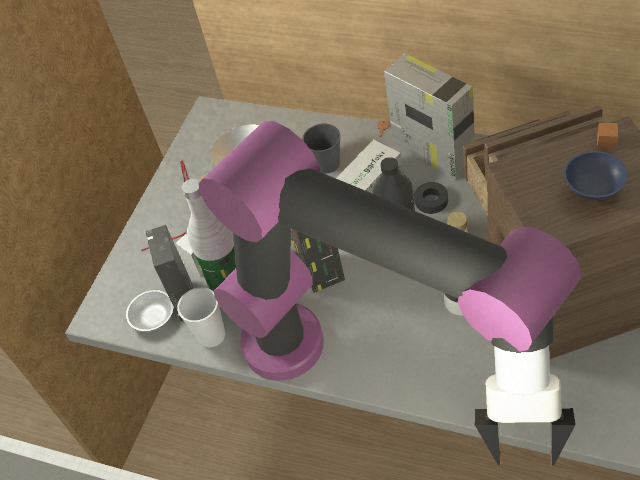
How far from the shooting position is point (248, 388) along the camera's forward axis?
8.133ft

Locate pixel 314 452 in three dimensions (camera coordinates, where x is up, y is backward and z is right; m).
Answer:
(-0.536, -2.337, -0.014)

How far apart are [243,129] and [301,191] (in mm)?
811

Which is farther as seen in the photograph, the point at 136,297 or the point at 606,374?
the point at 136,297

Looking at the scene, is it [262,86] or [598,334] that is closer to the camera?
[598,334]

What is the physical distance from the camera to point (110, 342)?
168.9cm

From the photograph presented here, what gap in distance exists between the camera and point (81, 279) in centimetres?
205.9

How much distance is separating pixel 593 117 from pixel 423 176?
0.42 metres

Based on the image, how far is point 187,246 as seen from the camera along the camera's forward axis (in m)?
1.71

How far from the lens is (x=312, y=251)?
159.8 cm

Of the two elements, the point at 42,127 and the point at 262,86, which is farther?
the point at 262,86

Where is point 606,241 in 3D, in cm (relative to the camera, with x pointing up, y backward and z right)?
(-0.2, -131.7, 40.7)

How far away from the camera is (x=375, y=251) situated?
3.831ft

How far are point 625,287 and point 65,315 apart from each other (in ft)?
3.90

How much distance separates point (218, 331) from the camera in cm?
162.1

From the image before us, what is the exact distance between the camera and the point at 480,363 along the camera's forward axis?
1.55m

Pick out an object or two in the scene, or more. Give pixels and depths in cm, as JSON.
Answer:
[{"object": "bottle", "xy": [208, 238], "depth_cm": 154.0}, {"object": "cup", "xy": [324, 146], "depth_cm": 187.5}]

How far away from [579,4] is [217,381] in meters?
1.38
